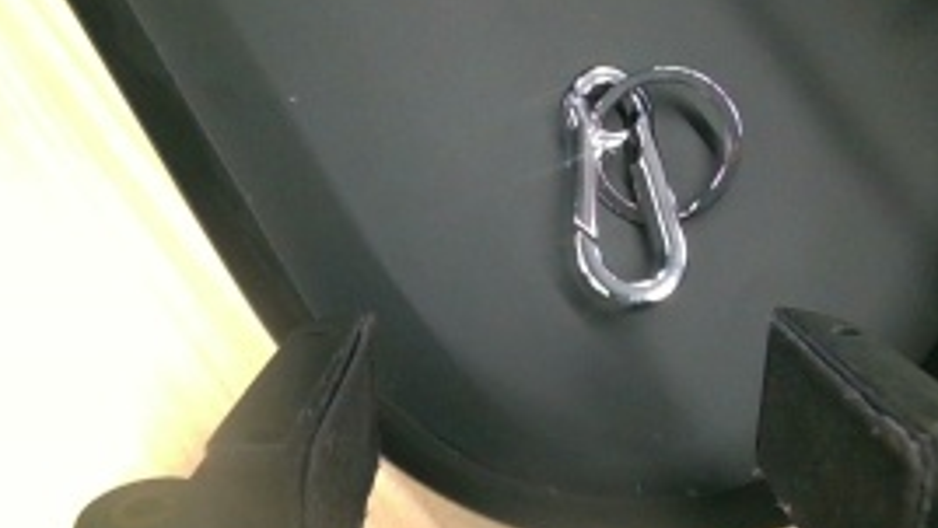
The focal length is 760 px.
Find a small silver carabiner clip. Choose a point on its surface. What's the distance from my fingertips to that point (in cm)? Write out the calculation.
Where the fingertips would meet: pixel (563, 365), depth: about 11.2 cm
Small silver carabiner clip: pixel (603, 92), depth: about 15.6 cm
Ahead = object depth - fingertip depth = 15.6 - 11.2 = 4.4 cm
Right of the fingertips: about 1.2 cm
Down from the fingertips: about -5.3 cm
Distance = sqrt(ahead^2 + right^2 + down^2) = sqrt(4.4^2 + 1.2^2 + (-5.3)^2) = 7.0 cm
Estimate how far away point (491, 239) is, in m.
0.16
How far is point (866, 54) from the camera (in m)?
0.15
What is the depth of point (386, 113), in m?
0.16
